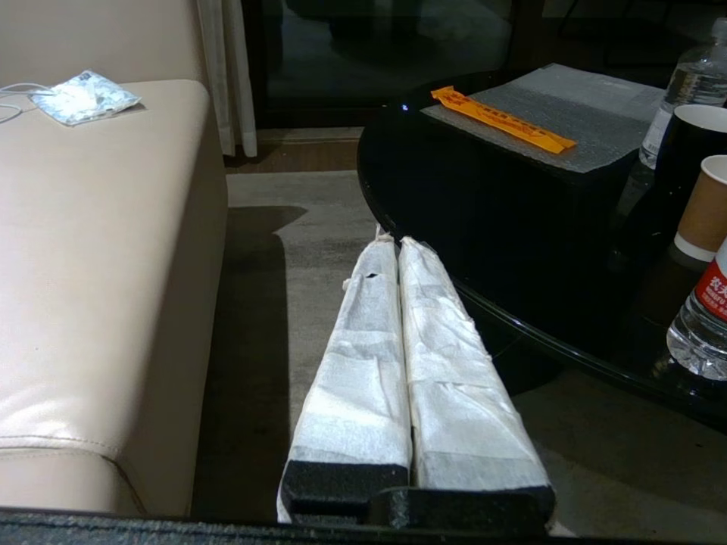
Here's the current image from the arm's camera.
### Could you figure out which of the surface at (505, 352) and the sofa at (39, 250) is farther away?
That's the surface at (505, 352).

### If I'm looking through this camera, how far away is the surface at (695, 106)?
25.2 inches or so.

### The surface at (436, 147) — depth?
Somewhere near 29.7 inches.

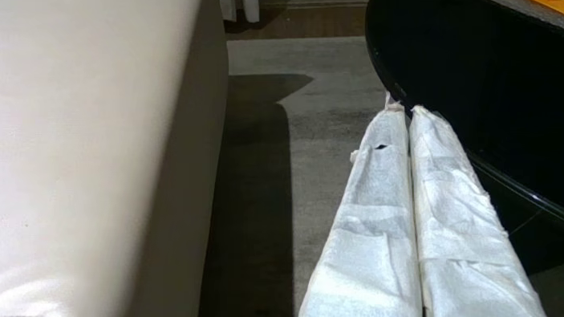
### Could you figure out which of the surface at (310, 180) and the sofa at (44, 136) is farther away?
That's the surface at (310, 180).

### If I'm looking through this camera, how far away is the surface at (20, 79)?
24.7 inches or so.

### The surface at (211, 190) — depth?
Somewhere near 31.5 inches.

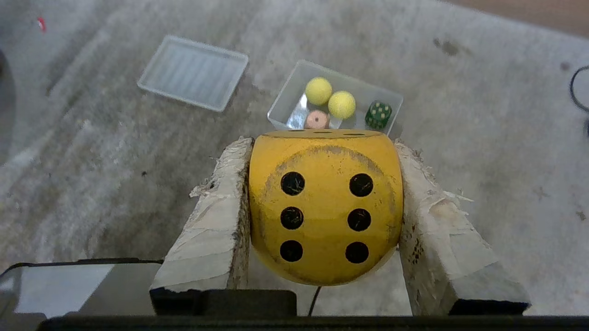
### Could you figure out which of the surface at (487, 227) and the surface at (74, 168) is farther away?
That's the surface at (74, 168).

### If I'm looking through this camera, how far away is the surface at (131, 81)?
33.1 inches or so.

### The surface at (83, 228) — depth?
Somewhere near 27.9 inches.

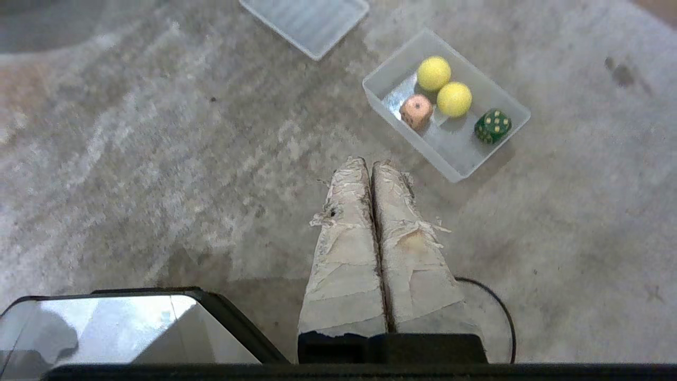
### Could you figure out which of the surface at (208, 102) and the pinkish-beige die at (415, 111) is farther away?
That's the surface at (208, 102).

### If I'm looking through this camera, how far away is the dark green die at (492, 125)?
25.0 inches or so.

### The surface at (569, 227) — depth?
Somewhere near 24.8 inches.

